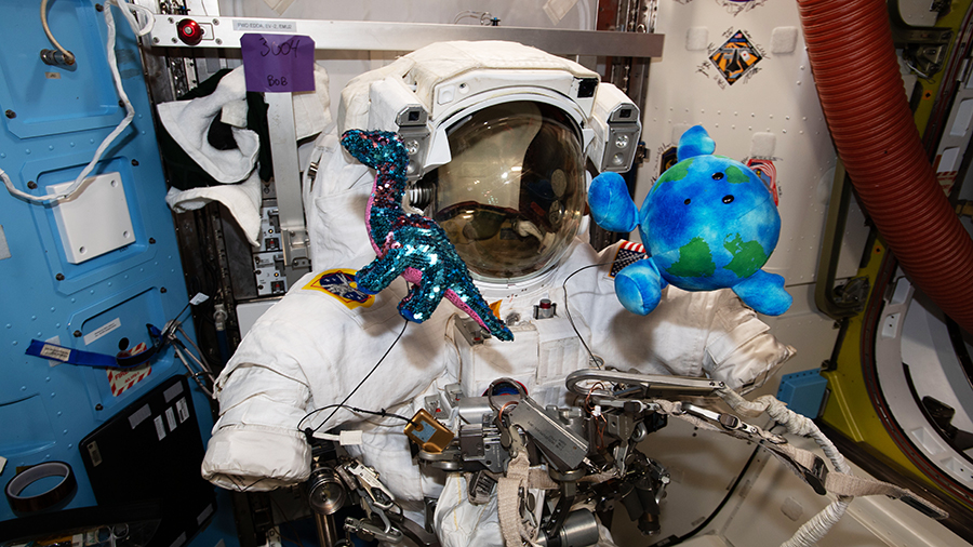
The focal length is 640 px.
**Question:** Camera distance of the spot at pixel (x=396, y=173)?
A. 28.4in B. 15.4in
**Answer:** A. 28.4in

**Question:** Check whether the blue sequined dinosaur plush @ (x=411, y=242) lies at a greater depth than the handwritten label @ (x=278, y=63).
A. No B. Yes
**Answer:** A. No

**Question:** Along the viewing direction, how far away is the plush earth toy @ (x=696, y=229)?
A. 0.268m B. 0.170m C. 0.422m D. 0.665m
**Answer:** D. 0.665m

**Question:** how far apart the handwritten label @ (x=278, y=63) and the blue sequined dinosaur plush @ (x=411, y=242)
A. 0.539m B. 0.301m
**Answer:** A. 0.539m

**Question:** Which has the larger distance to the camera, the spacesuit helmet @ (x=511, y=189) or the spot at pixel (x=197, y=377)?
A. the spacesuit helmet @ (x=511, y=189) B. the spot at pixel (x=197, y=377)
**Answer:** B. the spot at pixel (x=197, y=377)

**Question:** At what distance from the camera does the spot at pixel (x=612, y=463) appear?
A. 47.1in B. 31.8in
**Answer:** B. 31.8in

